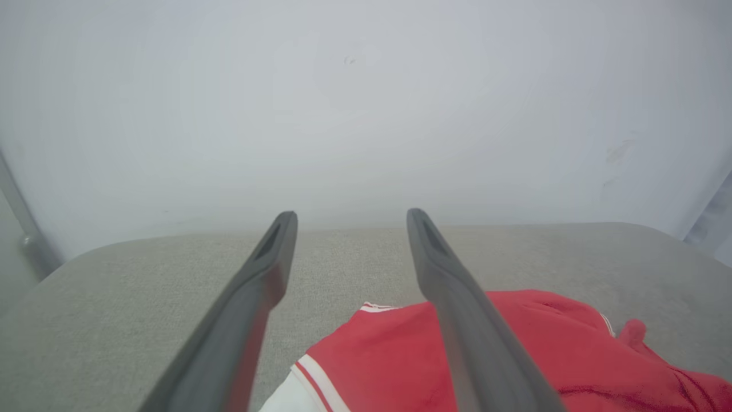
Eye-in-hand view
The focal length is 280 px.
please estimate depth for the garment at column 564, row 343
From where the picture was taken, the garment at column 564, row 343 is about 219 mm away.

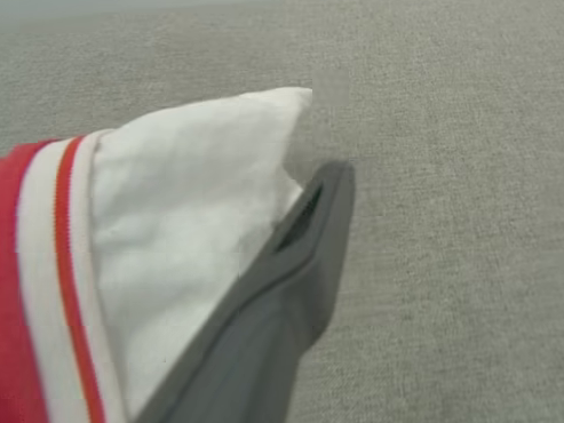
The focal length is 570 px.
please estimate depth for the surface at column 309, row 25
From where the picture was taken, the surface at column 309, row 25 is about 350 mm away.

